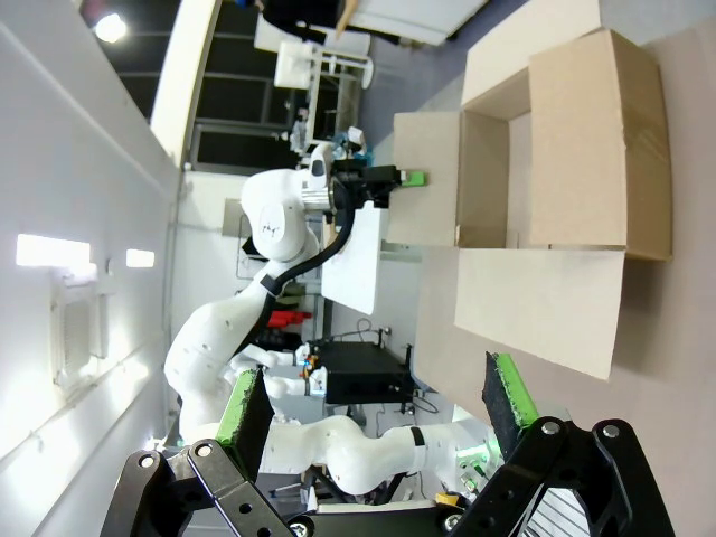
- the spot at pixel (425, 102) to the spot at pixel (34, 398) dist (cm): 331
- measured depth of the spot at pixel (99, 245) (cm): 275
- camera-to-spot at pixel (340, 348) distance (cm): 310
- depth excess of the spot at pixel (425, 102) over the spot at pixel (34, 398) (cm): 122
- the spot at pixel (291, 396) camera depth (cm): 265
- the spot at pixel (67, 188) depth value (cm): 212
